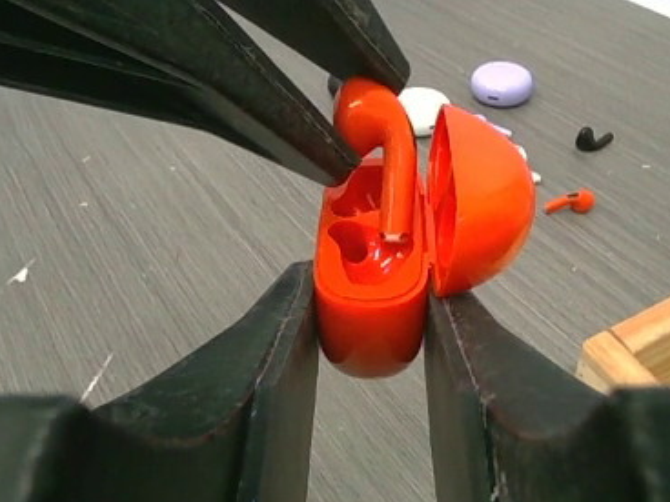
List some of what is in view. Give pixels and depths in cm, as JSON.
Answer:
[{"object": "red earbud", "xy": [375, 124], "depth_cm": 13.0}, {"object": "table", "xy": [84, 224], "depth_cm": 47.8}, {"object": "lilac disc", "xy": [501, 82], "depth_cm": 54.1}, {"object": "red charging case", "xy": [370, 286], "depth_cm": 12.3}, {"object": "black bud", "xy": [592, 137], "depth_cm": 49.7}]

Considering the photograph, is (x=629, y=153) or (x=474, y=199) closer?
(x=474, y=199)

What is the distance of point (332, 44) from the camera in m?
0.130

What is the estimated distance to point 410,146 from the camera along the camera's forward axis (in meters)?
0.133

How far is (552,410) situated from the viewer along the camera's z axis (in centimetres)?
7.5

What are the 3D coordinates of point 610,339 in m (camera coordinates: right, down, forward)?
(0.121, 0.038, 0.308)

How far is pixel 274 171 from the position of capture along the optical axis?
50.5 centimetres

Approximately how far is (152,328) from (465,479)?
13.83 inches

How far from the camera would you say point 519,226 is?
0.392 feet

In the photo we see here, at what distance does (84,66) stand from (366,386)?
10.37 inches

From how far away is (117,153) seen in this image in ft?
1.760

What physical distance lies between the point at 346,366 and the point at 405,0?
650 mm

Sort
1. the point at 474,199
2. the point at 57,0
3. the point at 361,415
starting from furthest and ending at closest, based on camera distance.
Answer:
the point at 361,415 > the point at 474,199 > the point at 57,0

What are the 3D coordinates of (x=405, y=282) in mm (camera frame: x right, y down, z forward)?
(12, 5, 123)

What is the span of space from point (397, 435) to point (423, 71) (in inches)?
13.93

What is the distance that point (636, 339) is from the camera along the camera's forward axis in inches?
12.11

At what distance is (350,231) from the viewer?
0.448ft

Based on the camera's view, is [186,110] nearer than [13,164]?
Yes
